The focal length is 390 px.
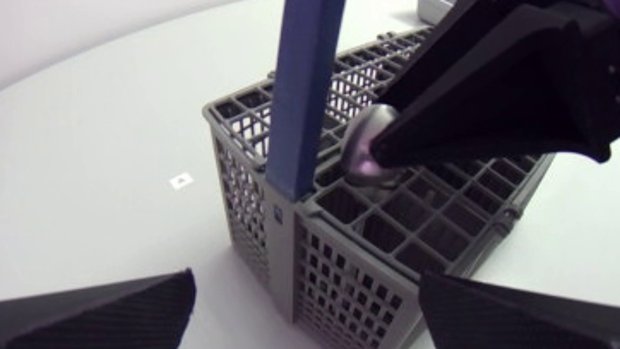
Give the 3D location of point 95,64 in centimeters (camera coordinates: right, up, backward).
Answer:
(-31.0, 16.2, -48.5)

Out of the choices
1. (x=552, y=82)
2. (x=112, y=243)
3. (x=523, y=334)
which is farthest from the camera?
(x=112, y=243)

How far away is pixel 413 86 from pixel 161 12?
580mm

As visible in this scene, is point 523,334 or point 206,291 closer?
point 523,334

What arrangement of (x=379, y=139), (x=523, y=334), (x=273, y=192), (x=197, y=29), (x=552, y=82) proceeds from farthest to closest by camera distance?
(x=197, y=29) > (x=273, y=192) > (x=379, y=139) > (x=552, y=82) > (x=523, y=334)

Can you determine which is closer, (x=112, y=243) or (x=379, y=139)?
(x=379, y=139)

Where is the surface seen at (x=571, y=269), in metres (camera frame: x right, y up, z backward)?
(0.223, -0.079, -0.270)

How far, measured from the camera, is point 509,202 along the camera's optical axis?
0.504 ft

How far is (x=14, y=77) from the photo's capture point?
0.467 metres

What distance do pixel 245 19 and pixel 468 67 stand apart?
558 mm

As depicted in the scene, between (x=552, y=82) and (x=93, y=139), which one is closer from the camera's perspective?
(x=552, y=82)

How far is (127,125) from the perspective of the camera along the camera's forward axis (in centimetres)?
38.1

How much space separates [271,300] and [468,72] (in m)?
0.193

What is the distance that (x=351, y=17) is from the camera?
0.622m

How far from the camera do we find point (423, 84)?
6.37 inches

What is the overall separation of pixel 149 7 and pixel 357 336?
2.000 feet

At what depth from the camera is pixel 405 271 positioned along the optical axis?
0.439 ft

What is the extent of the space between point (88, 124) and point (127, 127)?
55 mm

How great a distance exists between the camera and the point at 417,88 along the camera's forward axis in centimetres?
16.2

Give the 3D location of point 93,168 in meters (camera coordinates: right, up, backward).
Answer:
(-0.207, 0.007, -0.332)

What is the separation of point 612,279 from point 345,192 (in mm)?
289

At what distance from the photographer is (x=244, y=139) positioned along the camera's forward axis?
7.09 inches

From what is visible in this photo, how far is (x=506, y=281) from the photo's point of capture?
0.264 meters
